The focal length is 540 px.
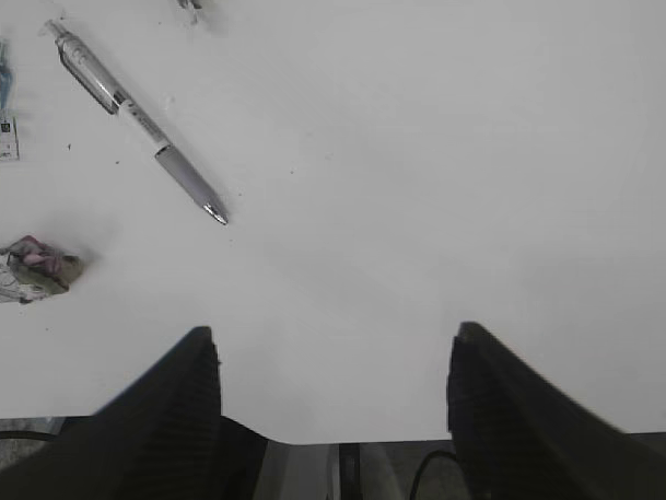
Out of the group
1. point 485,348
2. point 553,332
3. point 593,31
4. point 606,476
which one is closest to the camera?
point 606,476

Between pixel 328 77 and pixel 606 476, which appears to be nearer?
pixel 606 476

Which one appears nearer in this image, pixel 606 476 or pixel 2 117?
pixel 606 476

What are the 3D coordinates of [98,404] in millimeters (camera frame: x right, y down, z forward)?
(-148, 97, 347)

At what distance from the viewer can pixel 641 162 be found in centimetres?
30.8

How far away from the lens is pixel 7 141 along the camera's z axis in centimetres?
31.8

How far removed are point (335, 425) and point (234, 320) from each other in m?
0.092

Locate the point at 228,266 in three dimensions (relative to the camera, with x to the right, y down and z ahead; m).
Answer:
(-0.064, 0.010, 0.328)

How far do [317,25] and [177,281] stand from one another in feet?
0.566

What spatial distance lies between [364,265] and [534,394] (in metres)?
0.237

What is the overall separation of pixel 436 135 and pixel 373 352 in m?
0.137

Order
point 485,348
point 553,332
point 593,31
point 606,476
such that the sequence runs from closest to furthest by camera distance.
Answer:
point 606,476 < point 485,348 < point 593,31 < point 553,332

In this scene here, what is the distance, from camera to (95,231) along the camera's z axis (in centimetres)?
32.7

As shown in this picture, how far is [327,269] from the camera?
32.6 cm

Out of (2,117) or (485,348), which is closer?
(485,348)

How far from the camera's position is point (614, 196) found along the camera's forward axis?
0.312 metres

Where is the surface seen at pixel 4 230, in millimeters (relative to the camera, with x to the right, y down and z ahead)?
(-199, -12, 329)

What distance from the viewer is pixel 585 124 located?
30.5 cm

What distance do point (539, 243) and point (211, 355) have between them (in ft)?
0.835

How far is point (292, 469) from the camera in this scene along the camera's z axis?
0.792 metres

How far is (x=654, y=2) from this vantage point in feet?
0.957

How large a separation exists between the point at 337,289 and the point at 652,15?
23.5 cm

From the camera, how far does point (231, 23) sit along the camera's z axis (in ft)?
0.993
